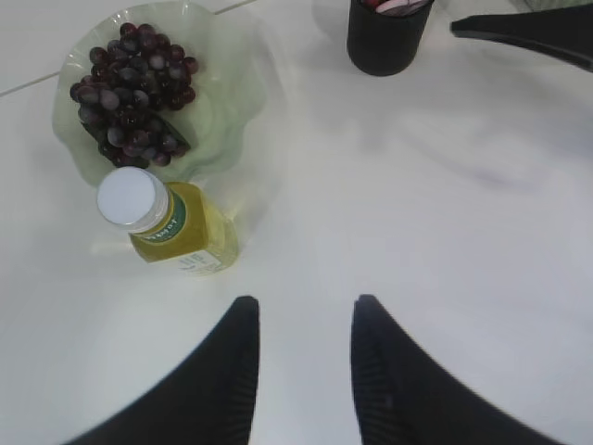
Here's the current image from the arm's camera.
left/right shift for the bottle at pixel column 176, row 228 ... Left by 9.0 cm.
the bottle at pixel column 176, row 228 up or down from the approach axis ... Down.
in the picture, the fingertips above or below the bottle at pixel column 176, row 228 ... Below.
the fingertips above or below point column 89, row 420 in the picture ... Above.
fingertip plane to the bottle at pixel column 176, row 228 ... 20.1 cm.
